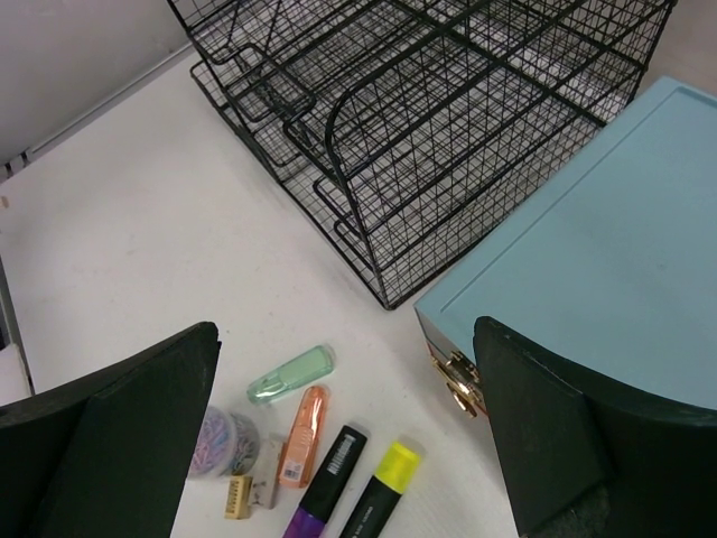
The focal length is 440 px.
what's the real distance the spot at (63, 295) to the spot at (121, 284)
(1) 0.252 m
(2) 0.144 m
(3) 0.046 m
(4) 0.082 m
(4)
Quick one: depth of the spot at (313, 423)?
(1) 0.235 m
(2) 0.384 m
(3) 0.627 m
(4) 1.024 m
(2)
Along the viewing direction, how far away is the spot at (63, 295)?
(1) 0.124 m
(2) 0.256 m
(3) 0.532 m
(3)
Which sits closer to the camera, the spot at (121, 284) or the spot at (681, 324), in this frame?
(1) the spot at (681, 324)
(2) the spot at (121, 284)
(1)
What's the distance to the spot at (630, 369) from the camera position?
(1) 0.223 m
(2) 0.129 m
(1)
